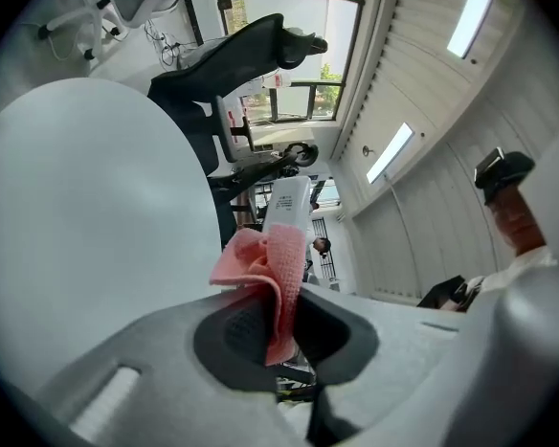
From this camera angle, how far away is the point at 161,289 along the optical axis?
175 millimetres

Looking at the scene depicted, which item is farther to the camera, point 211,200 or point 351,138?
point 351,138

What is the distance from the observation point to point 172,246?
0.22 meters

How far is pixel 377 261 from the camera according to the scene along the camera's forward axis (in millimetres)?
2941

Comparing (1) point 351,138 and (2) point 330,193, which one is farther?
(2) point 330,193

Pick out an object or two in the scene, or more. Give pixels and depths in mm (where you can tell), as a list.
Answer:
- pink cloth [268,274]: 96 mm
- black office chair [235,54]

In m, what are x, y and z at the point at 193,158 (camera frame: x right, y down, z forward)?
(-0.209, -0.155, 0.302)

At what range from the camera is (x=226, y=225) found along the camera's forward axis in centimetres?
100.8

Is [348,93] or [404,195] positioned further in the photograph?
[348,93]

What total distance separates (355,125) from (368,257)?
11.022ft

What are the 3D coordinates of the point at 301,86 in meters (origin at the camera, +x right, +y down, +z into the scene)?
(0.472, -2.932, 2.334)

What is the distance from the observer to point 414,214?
5.860 ft

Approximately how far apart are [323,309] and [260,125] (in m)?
3.87

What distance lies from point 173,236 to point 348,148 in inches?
172.09

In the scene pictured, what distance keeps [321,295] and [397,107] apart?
3.15 meters

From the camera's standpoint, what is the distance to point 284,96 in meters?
2.52

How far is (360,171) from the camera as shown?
3.15 m

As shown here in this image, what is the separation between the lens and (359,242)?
135.37 inches
